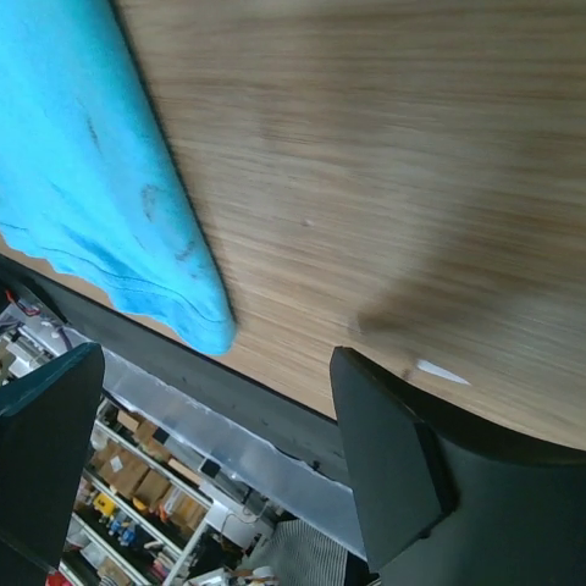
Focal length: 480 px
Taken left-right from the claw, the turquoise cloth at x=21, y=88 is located 0.055m to the left.
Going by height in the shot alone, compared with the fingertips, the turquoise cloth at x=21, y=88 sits higher.
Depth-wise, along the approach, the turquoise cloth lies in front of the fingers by 0.050m.
